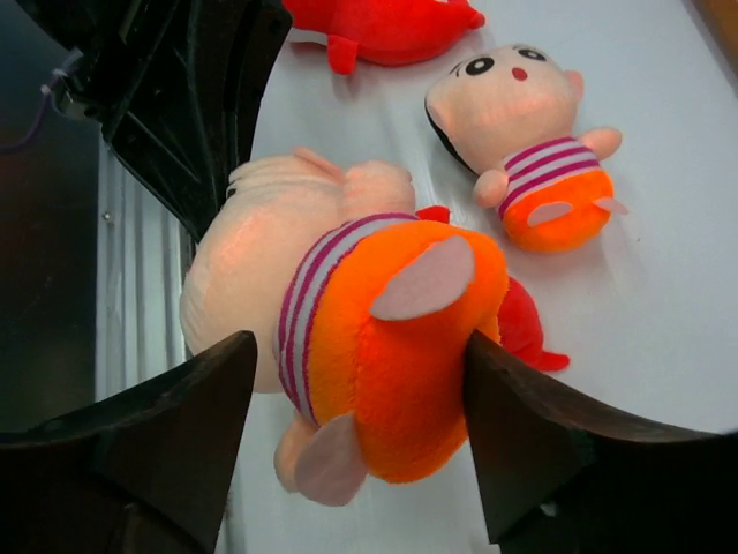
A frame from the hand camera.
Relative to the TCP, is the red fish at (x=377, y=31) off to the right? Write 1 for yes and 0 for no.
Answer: 1
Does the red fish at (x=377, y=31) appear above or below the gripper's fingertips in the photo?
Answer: above
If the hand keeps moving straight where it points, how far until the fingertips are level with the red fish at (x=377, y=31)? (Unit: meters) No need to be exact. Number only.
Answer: 0.36
